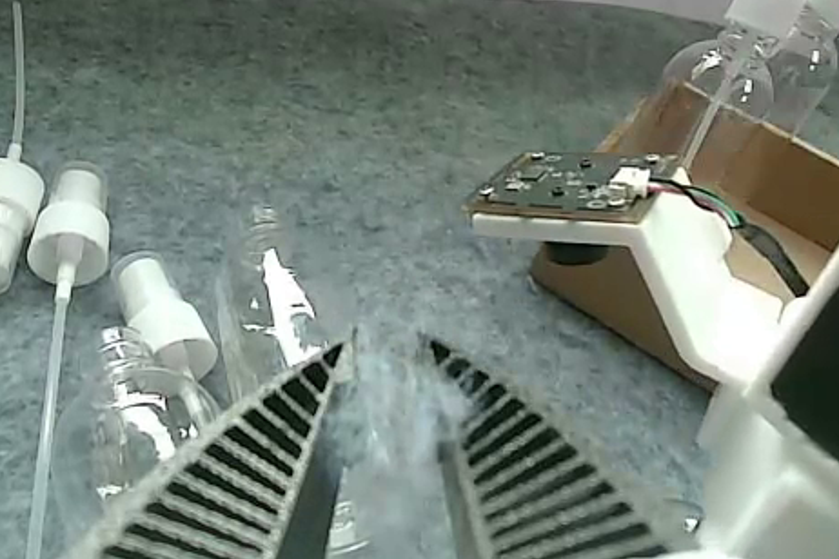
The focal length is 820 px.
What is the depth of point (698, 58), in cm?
30.3
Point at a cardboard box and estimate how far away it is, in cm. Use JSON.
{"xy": [798, 193], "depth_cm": 39.8}
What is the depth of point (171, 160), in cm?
31.7
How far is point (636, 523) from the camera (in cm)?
8.9
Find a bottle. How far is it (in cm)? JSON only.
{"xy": [129, 421], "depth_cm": 22.9}
